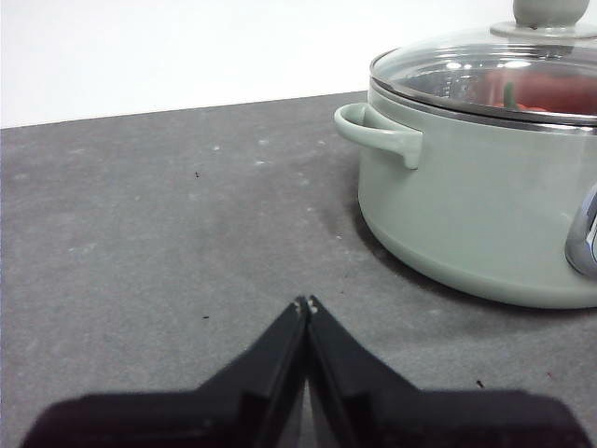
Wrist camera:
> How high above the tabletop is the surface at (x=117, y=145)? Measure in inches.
It's 0.0 inches up.
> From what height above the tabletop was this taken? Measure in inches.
The camera is at 8.3 inches.
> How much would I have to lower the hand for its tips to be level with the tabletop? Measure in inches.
The drop is 4.7 inches.
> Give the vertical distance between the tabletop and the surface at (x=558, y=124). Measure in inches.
It's 5.4 inches up.
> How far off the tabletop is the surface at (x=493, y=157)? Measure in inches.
Its height is 4.5 inches.
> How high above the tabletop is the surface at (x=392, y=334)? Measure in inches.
It's 0.0 inches up.
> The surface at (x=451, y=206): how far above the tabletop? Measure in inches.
It's 3.1 inches up.
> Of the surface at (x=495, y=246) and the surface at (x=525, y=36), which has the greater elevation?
It's the surface at (x=525, y=36).
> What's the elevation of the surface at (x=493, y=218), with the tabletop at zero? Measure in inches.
Its height is 3.1 inches.
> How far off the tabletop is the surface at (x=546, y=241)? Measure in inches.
It's 2.7 inches up.
